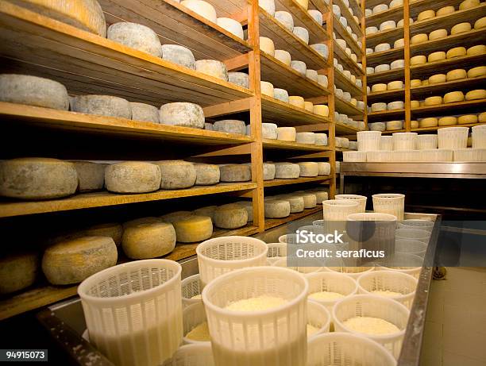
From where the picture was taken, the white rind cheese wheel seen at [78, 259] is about 70.8 cm away.
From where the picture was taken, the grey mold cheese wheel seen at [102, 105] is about 80.5 cm away.
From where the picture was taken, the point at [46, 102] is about 67.9 cm away.
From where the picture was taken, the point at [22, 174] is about 66.4 cm away.
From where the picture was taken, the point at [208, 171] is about 111.4 cm away.
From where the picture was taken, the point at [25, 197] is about 66.8 cm away.
